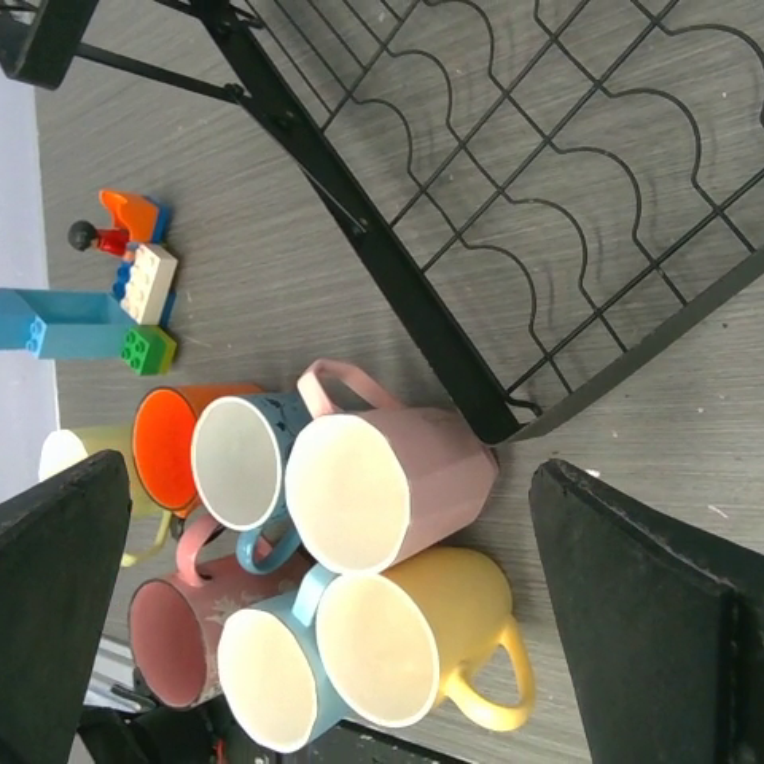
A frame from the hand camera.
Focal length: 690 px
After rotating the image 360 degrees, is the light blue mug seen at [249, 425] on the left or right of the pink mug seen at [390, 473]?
left
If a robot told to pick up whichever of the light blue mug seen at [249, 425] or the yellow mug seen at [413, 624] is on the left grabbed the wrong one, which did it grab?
the yellow mug
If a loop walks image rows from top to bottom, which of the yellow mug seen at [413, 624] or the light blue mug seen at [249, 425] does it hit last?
the yellow mug
